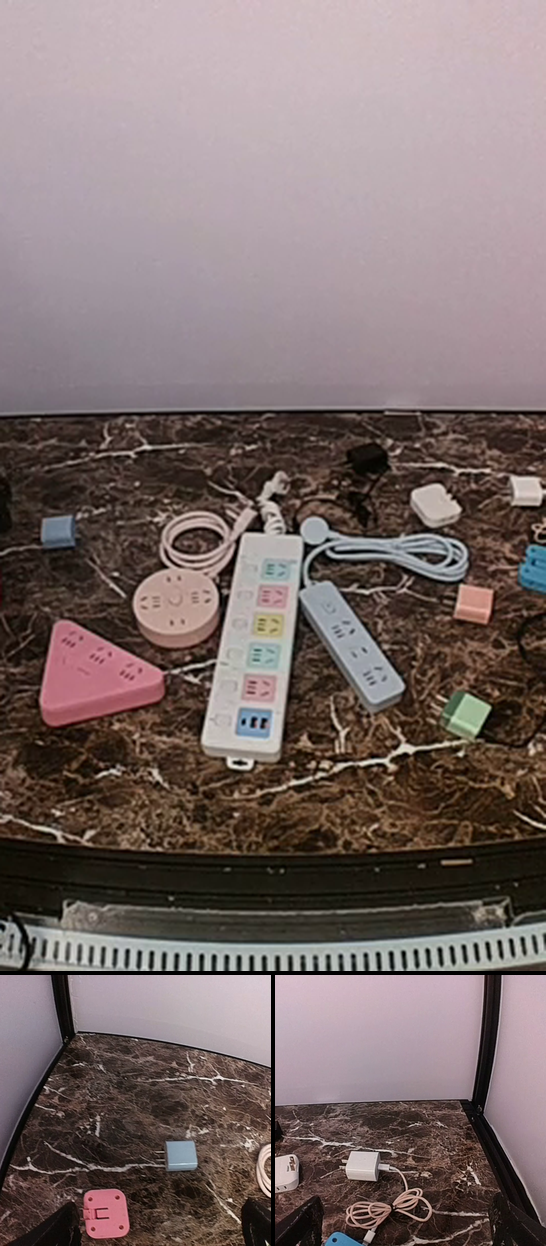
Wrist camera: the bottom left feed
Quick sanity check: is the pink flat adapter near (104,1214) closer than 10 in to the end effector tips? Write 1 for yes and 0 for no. 1
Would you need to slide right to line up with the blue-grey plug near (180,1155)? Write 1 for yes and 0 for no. 1
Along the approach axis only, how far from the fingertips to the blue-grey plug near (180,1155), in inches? About 6.1 in along the axis.
